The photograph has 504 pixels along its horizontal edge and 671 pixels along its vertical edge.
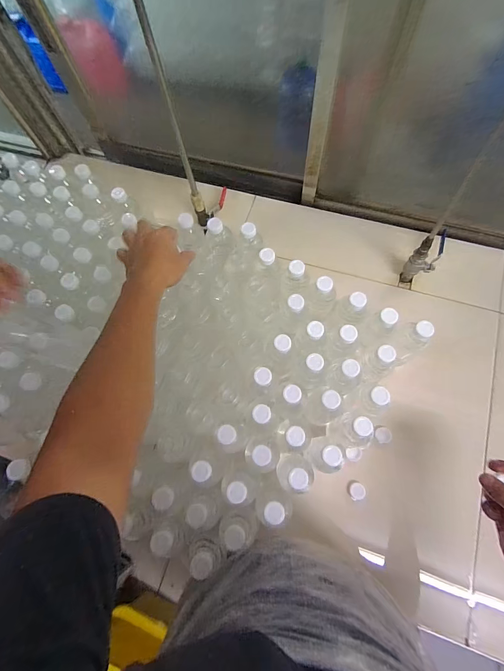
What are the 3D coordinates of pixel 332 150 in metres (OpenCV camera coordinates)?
(0.167, -0.384, 0.648)

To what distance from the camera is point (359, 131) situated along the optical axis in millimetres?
601

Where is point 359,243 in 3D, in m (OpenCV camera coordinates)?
(0.282, -0.241, 0.819)

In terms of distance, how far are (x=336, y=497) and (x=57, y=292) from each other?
64.1 centimetres

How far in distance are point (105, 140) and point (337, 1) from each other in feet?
2.18

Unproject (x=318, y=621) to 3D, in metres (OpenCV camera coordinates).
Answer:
(0.061, 0.262, 0.285)

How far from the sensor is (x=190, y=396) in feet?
1.66

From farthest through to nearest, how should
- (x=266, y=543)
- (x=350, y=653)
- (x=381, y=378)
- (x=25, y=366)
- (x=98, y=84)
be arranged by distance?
(x=98, y=84), (x=381, y=378), (x=25, y=366), (x=266, y=543), (x=350, y=653)

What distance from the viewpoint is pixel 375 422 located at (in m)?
0.61

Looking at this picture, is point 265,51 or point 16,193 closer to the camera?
point 16,193

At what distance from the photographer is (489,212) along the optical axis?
27.09 inches

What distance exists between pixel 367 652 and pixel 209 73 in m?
2.61

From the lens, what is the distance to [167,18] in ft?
5.96

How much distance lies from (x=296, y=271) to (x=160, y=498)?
0.41 metres

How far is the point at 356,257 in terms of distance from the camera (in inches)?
32.84

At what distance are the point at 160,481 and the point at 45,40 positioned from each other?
0.88 meters

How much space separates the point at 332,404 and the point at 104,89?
270.2 centimetres

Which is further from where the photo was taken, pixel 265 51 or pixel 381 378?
pixel 265 51

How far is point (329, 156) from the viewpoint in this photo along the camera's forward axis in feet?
2.17

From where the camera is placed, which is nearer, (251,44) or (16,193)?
(16,193)

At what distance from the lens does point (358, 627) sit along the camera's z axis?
0.933ft

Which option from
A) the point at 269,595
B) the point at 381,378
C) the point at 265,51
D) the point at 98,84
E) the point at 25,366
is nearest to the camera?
the point at 269,595

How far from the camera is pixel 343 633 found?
10.96 inches
